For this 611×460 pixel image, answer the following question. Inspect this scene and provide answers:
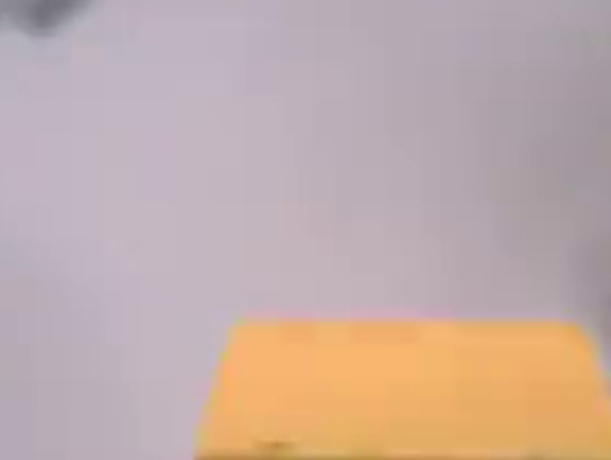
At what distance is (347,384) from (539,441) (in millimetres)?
17

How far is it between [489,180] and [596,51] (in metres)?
0.085

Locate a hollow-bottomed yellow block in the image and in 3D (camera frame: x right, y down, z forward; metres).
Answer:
(419, 393), at (0.010, 0.014, 0.072)

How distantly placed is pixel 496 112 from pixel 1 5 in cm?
28.8

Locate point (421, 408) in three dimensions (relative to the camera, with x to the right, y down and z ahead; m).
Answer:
(0.010, 0.015, 0.070)

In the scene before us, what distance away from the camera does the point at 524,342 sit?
0.078 metres

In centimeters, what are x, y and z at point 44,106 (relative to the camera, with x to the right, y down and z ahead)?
(-12.5, -5.9, 43.6)

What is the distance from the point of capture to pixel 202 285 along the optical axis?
35.4cm

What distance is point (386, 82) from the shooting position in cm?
39.5

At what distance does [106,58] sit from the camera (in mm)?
445

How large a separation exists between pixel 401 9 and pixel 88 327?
0.208 meters

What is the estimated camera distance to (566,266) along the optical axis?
0.322 m

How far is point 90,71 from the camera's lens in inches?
17.42

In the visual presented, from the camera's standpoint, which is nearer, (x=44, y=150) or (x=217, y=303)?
(x=217, y=303)

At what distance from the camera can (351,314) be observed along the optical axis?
13.04 inches

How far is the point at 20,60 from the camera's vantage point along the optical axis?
1.507 feet

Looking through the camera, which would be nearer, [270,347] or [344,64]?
[270,347]
